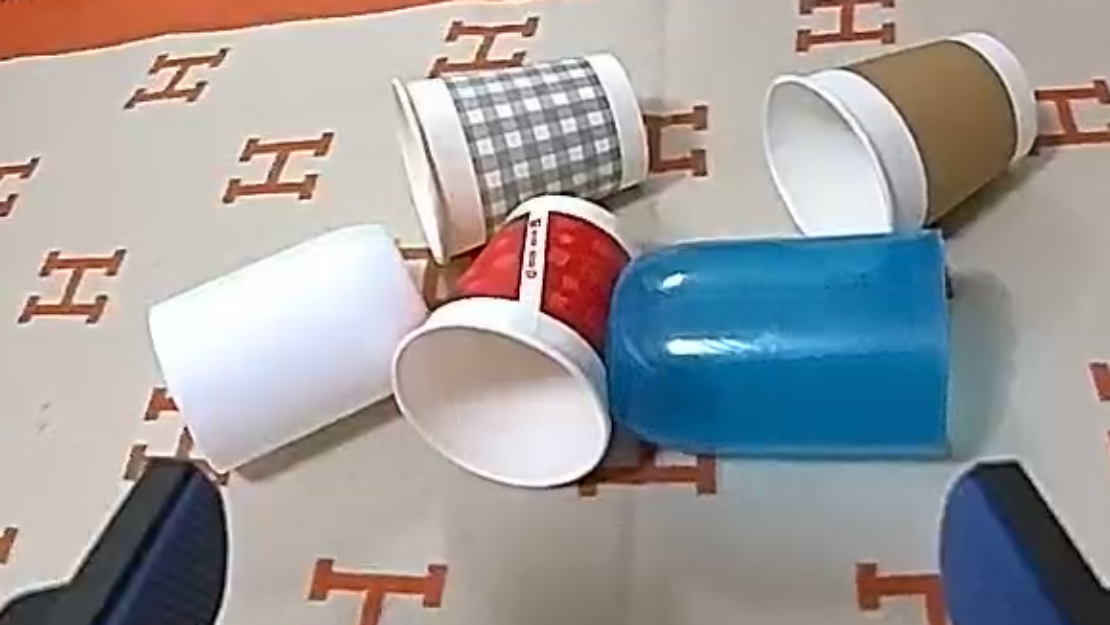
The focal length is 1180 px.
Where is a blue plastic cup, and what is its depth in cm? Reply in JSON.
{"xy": [783, 346], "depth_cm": 33.5}
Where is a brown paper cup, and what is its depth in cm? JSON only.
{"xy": [898, 121], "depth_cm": 38.0}
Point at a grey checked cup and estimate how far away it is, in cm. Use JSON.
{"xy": [524, 140], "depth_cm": 42.2}
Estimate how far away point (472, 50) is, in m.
0.561
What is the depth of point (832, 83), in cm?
39.0
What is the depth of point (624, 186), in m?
0.451
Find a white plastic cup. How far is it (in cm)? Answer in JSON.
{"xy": [284, 346], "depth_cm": 37.5}
